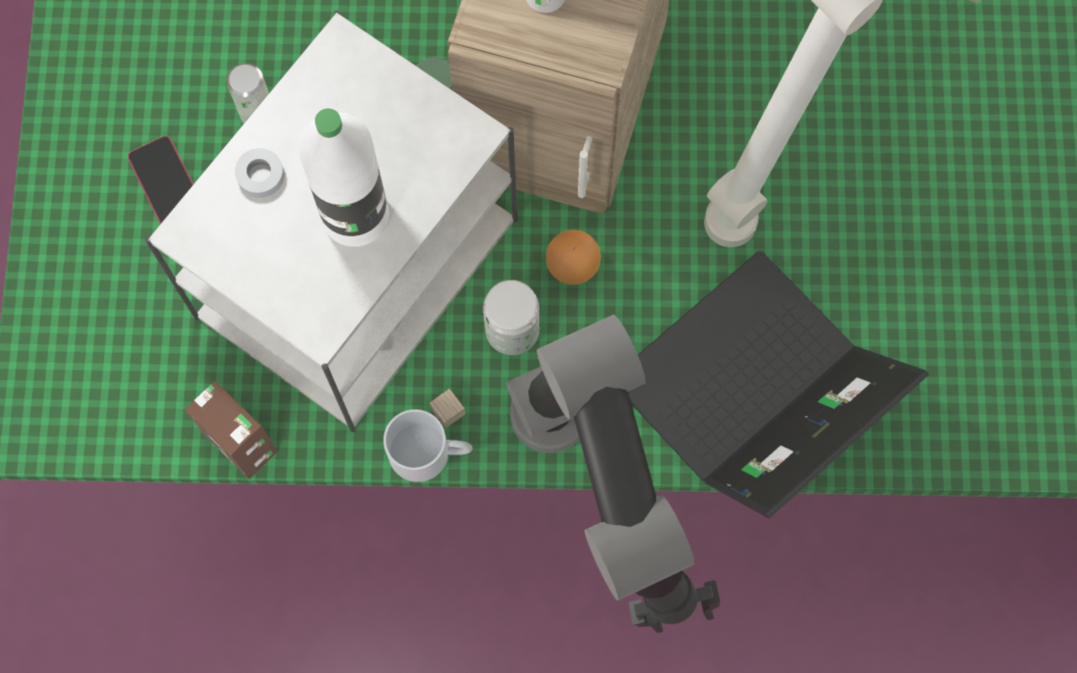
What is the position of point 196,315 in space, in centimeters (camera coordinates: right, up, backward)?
(-50.3, 3.2, -266.8)

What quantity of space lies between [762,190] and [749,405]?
339mm

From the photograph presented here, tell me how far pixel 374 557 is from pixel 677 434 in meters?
1.02

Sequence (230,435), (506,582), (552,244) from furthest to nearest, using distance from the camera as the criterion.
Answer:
(506,582) > (552,244) > (230,435)

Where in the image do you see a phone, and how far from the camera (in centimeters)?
(161, 175), 274.6 centimeters

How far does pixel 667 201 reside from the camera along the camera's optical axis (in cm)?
273.9

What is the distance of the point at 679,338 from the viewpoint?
8.746 feet

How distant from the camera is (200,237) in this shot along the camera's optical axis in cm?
235.8

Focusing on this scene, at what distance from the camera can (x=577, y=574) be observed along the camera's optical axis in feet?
11.33

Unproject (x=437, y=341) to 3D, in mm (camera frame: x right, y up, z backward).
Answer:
(-150, -8, -2679)

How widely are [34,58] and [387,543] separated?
1.17 m

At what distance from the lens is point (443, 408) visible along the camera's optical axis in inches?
102.85

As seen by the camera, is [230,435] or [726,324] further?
[726,324]

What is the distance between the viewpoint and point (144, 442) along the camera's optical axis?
8.654 feet

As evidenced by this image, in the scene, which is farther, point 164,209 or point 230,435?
point 164,209

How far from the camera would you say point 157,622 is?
343.0 centimetres

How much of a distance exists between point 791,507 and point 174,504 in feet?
3.89

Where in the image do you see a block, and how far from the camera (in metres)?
(447, 408), 2.612 metres

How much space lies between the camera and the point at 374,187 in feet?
7.26
